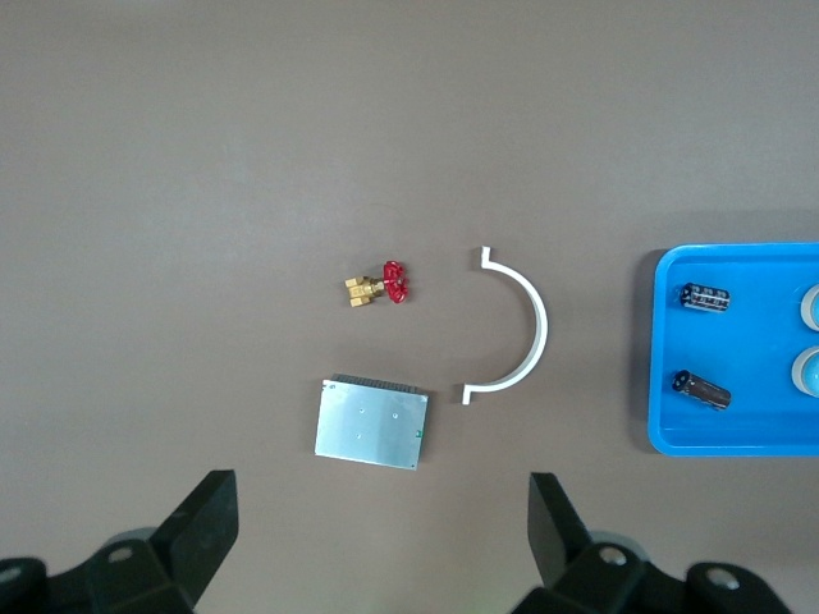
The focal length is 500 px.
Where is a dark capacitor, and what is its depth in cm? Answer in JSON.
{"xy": [686, 383], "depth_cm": 60.4}
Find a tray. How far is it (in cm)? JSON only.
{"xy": [744, 348], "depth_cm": 62.1}
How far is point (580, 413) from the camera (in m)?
0.640
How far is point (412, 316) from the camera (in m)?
0.630
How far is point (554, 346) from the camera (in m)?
0.630
